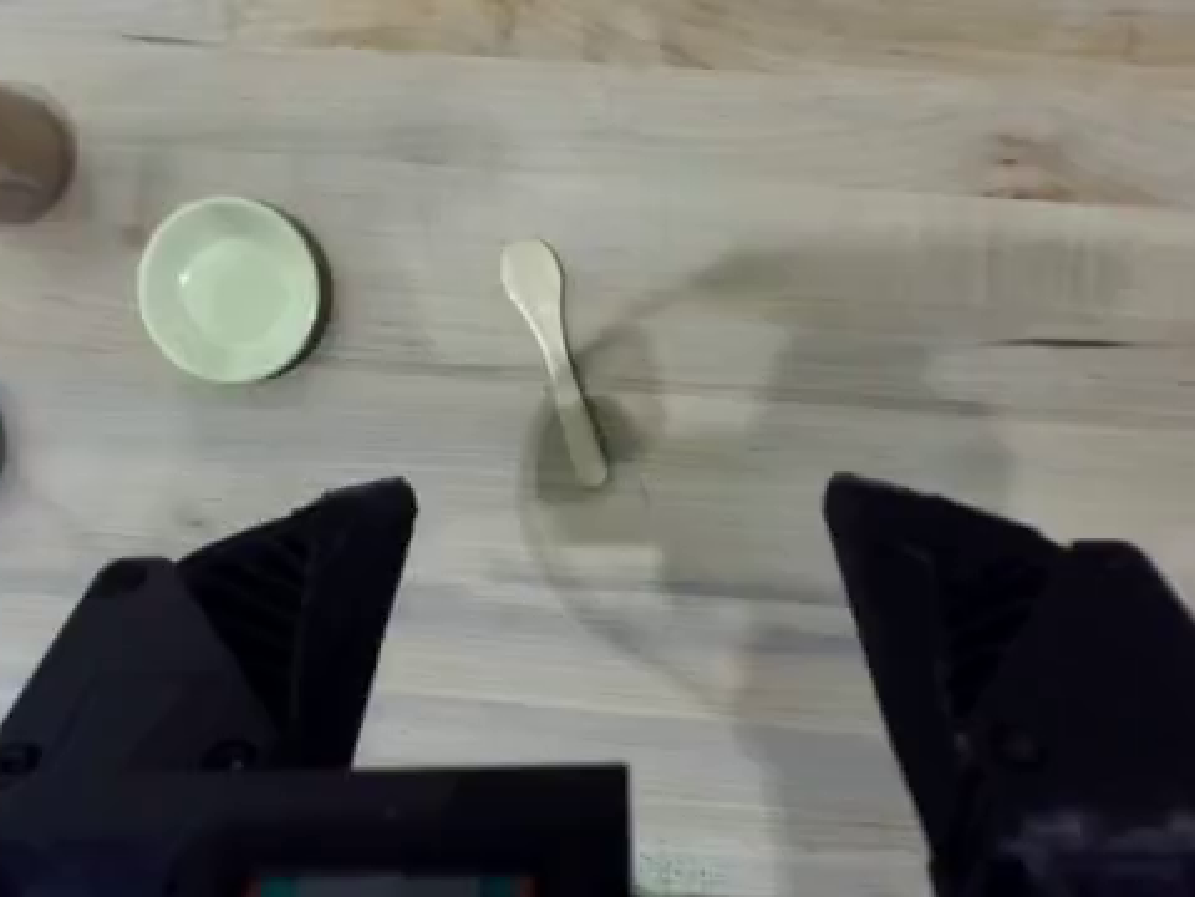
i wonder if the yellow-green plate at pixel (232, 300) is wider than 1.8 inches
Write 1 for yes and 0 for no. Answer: 1
